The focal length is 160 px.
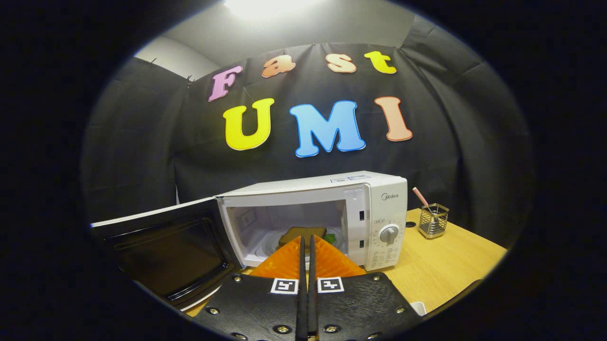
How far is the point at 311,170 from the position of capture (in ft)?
2.37

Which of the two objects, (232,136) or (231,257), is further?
(232,136)

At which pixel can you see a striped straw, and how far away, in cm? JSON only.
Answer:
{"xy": [420, 196], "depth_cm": 40.1}

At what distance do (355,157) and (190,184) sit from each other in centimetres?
99.5

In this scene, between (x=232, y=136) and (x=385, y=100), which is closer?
(x=385, y=100)

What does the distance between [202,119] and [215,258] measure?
0.96 m

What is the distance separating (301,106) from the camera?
2.343ft

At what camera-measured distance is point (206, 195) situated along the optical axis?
79.5 cm

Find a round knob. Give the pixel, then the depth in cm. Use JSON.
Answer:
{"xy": [389, 234], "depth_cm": 24.2}

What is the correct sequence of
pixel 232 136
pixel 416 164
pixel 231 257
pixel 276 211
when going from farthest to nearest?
pixel 232 136
pixel 416 164
pixel 276 211
pixel 231 257

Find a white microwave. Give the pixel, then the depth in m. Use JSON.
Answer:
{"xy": [374, 187], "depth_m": 0.244}

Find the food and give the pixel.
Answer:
[290,232]

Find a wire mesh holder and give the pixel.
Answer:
(434, 220)

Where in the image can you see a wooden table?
[441,272]

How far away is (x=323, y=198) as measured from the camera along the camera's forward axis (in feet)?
0.94

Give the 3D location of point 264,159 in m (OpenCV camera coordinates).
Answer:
(-0.214, -0.097, 0.748)

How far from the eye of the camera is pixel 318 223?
19.70 inches

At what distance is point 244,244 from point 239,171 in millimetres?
504

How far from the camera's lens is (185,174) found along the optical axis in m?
0.80

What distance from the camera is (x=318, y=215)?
19.95 inches

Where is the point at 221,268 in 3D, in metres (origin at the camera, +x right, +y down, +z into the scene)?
(-0.210, 0.256, 0.268)

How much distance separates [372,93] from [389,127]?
0.791ft

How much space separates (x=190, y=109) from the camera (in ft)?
2.60
